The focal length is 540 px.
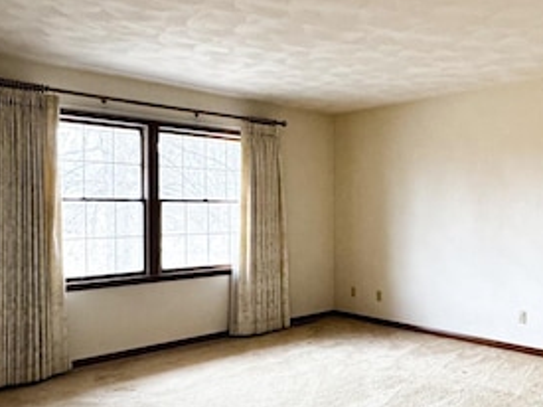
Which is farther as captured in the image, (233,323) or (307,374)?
(233,323)

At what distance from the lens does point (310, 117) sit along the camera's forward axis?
21.4ft

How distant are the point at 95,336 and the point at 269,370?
1560mm

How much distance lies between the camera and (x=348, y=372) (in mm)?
4335

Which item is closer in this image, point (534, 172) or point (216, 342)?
point (534, 172)

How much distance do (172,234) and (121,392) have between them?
5.51ft

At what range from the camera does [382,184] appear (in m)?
6.08

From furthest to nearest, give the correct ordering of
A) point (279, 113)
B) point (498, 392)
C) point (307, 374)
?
point (279, 113) → point (307, 374) → point (498, 392)

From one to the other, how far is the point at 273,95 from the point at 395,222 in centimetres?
189

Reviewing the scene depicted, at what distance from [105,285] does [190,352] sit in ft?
3.17

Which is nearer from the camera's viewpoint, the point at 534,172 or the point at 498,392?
the point at 498,392

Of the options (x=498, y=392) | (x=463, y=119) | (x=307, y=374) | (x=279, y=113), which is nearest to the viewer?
(x=498, y=392)

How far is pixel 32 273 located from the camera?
15.1 feet

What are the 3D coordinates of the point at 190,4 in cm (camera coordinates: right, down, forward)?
(-42, -112, 333)

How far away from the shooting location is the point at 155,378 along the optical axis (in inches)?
177

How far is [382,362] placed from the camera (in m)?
4.56

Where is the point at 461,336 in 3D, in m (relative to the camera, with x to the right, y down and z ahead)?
(1.95, 1.37, 5.21)

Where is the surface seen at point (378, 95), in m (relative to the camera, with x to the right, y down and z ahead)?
(1.14, -1.10, 5.55)

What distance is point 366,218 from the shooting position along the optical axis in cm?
629

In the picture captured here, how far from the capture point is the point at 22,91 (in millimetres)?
4633

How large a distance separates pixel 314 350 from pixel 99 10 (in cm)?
325

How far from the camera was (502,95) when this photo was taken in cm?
490

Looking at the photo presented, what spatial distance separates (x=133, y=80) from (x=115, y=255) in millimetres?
1566
